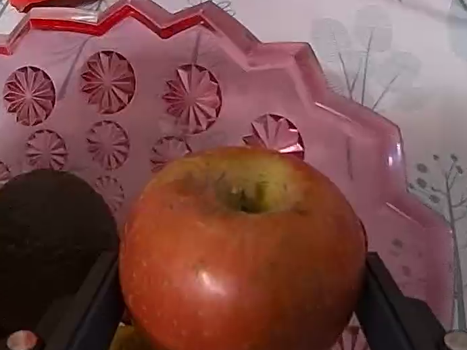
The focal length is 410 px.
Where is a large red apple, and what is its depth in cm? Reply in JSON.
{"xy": [242, 250], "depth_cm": 8.4}
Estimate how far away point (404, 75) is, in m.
0.227
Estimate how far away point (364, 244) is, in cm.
10.2
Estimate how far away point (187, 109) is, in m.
0.179
